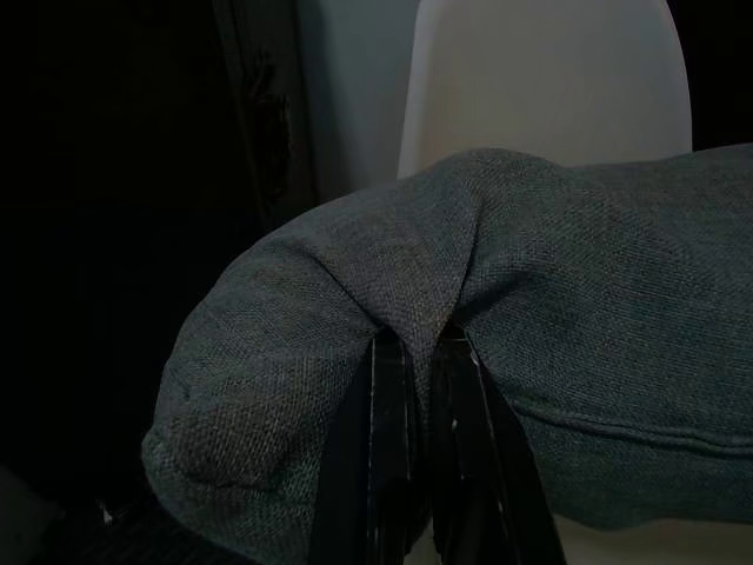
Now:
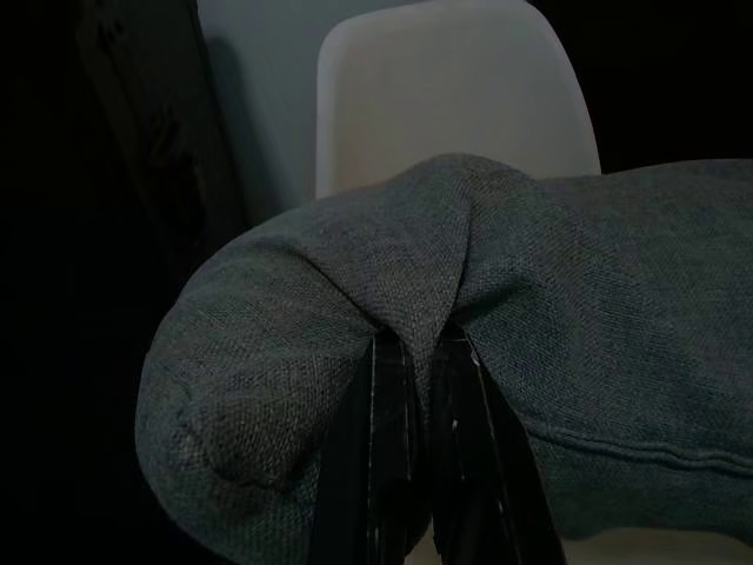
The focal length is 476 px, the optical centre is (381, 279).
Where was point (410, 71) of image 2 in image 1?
[508, 31]
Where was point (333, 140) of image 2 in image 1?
[426, 95]
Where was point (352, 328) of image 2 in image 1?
moved
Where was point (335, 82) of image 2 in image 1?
[434, 37]
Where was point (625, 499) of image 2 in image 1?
moved
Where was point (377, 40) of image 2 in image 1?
out of view
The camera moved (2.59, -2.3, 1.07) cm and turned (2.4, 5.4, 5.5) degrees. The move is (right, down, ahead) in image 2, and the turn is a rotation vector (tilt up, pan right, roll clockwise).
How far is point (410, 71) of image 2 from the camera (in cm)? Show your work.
Same point in image 1: (508, 31)
Lens distortion: small
Corrected for the turn = (508, 31) rotated by (-2.4, -5.4, -5.5) degrees = (437, 52)
Shift in x = 437 - 410 = 27 px
Pixels from centre = 437 - 381 = 56 px
Depth = (focal length * move right - pixels from centre * move ahead) / shift = (476 * 2.59 - 56 * 1.07) / 27 = (1232.84 - 59.92) / 27 = 1172.92 / 27 = 43.4 cm
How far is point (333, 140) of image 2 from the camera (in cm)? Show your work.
Same point in image 1: (426, 95)
Lens distortion: small
Corrected for the turn = (426, 95) rotated by (-2.4, -5.4, -5.5) degrees = (364, 117)
Shift in x = 364 - 333 = 31 px
Pixels from centre = 364 - 381 = -17 px
Depth = (focal length * move right - pixels from centre * move ahead) / shift = (476 * 2.59 - (-17) * 1.07) / 31 = (1232.84 - (-18.19)) / 31 = 1251.03 / 31 = 40.4 cm
